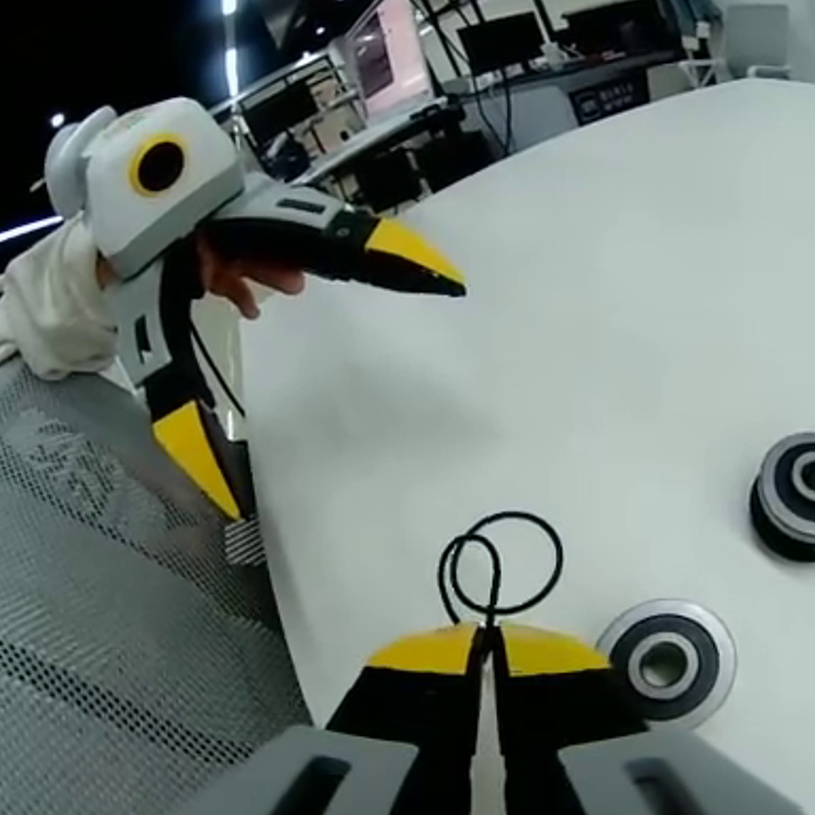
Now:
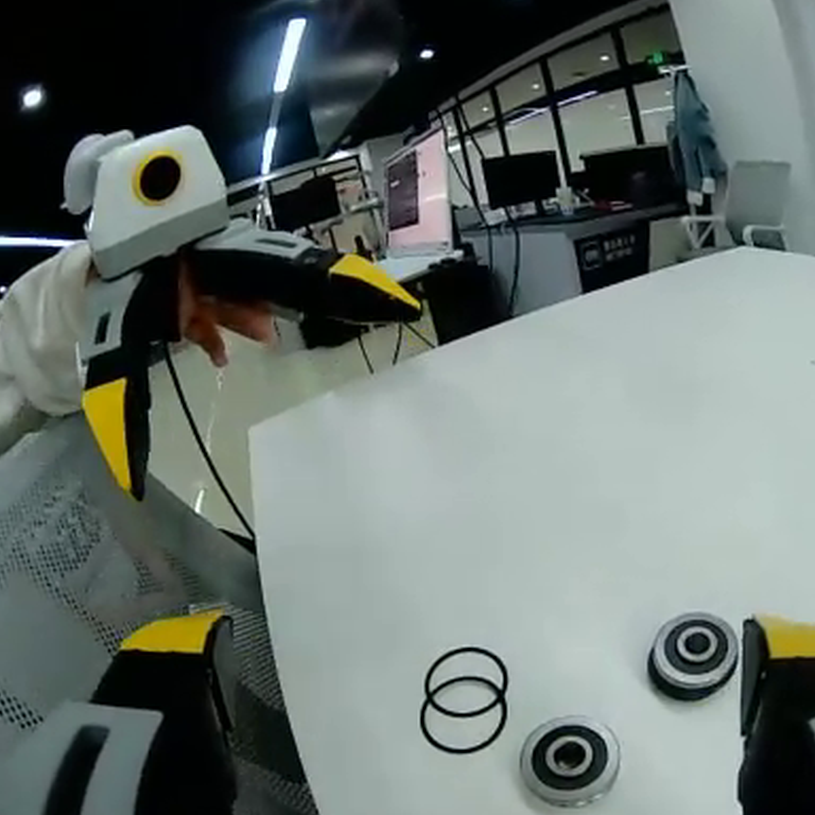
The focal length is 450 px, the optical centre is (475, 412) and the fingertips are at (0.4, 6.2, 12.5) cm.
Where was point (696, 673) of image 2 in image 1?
out of view
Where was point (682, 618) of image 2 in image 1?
[790, 441]
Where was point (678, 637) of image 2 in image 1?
[790, 468]
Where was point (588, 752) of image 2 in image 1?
[692, 657]
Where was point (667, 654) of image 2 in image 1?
[780, 493]
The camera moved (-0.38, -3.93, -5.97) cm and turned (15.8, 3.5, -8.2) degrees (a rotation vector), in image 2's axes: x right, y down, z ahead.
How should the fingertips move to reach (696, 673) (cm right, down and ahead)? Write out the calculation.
Same point in image 1: out of view, so can't triangulate
Estimated depth ≈ 15.7 cm
Right of the camera ≈ 9.7 cm
Down from the camera ≈ 11.5 cm
From the fingertips = (right, down, depth) - fingertips = (9.7, 11.5, 15.7) - (0.4, 6.2, 12.5) = (9.3, 5.3, 3.2) cm
Is that point where the fingertips would close? no
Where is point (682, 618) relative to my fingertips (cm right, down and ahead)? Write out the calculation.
Same point in image 1: (790, 441)
Lens distortion: too large to triangulate
Estimated depth ≈ 18.5 cm
Right of the camera ≈ 10.0 cm
Down from the camera ≈ 9.9 cm
From the fingertips = (right, down, depth) - fingertips = (10.0, 9.9, 18.5) - (0.4, 6.2, 12.5) = (9.6, 3.7, 6.0) cm
Is that point where the fingertips would close? no
